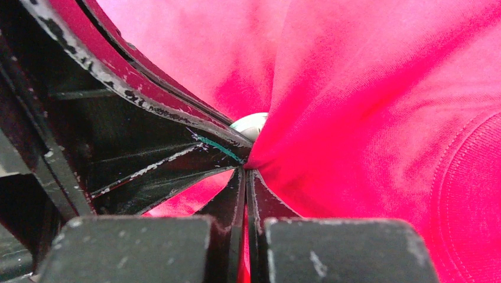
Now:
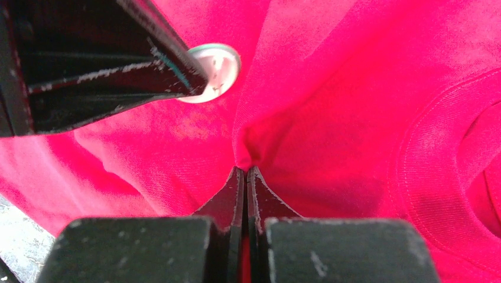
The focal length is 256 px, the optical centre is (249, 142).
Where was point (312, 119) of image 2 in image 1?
[331, 167]
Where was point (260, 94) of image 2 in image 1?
[276, 148]
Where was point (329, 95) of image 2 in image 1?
[348, 141]
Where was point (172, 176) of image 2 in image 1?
hidden
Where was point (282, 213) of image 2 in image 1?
on the gripper
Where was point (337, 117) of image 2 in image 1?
[357, 164]
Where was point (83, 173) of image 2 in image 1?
hidden
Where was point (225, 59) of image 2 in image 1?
moved
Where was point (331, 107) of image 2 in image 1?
[351, 153]
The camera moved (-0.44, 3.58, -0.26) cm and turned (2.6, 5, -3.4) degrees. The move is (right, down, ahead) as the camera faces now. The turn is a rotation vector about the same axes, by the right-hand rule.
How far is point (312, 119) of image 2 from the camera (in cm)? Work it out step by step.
Same point in image 1: (331, 167)
Lens distortion: small
Without the rotation = (331, 167) rotated by (-2.6, -5, 3.4) degrees = (305, 182)
Parallax in y = 182 − 119 = 63 px
Pixels from centre = 182 − 142 = 40 px
Depth = (focal length × move down − pixels from centre × move ahead) ÷ parallax = (256 × 3.58 − 40 × (-0.26)) ÷ 63 = (916.48 − (-10.4)) ÷ 63 = 926.88 ÷ 63 = 14.7 cm
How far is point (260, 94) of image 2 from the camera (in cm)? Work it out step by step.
Same point in image 1: (276, 148)
Lens distortion: small
Without the rotation = (276, 148) rotated by (-2.6, -5, 3.4) degrees = (253, 161)
Parallax in y = 161 − 94 = 67 px
Pixels from centre = 161 − 142 = 19 px
Depth = (focal length × move down − pixels from centre × move ahead) ÷ parallax = (256 × 3.58 − 19 × (-0.26)) ÷ 67 = (916.48 − (-4.94)) ÷ 67 = 921.42 ÷ 67 = 13.8 cm
